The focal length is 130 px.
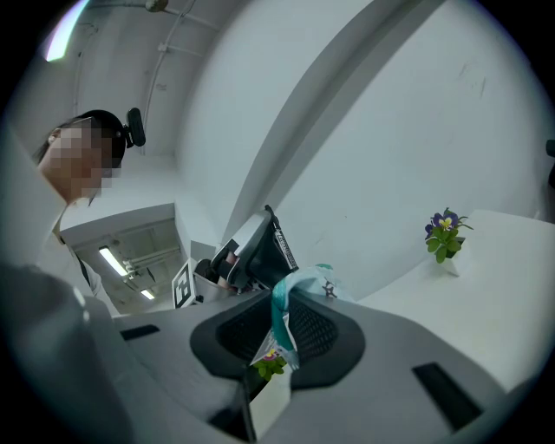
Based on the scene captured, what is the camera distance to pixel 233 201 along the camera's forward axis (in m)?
0.707

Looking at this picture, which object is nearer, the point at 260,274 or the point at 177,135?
the point at 260,274

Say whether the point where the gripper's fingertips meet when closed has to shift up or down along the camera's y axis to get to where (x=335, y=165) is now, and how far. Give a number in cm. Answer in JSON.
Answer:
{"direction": "up", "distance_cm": 29.9}

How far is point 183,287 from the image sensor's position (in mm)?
140

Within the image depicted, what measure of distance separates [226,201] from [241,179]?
0.665 ft

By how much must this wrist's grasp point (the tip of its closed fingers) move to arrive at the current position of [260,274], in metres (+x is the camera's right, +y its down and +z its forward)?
(-0.020, 0.018, 0.071)

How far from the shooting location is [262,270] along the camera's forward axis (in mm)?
180

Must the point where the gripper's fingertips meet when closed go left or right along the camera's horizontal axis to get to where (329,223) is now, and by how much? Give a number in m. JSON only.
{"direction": "right", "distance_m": 0.231}

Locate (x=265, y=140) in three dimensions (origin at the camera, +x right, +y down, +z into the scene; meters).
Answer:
(-0.059, -0.349, 0.490)

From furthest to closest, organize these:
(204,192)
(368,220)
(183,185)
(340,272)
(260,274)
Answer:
1. (183,185)
2. (204,192)
3. (340,272)
4. (368,220)
5. (260,274)

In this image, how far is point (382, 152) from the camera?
369 millimetres

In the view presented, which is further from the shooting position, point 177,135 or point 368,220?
point 177,135

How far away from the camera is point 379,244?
0.450m

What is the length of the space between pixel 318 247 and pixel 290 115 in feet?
2.002

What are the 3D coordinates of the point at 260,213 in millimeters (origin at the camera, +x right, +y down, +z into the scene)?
(-27, -15, 179)

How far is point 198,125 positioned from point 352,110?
1.139m

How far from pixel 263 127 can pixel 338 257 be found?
26.00 inches

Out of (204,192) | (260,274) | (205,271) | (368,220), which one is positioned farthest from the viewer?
(204,192)

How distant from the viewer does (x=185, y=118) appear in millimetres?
1026

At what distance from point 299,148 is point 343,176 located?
0.810 ft

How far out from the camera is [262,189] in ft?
2.485

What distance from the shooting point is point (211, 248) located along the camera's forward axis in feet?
3.179

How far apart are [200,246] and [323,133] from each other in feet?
3.595

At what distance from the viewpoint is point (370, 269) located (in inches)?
19.10

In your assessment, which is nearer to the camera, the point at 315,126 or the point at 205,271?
the point at 205,271

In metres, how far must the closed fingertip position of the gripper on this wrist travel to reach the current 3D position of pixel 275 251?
0.082

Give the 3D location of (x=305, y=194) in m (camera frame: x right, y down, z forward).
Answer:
(0.122, -0.142, 0.607)
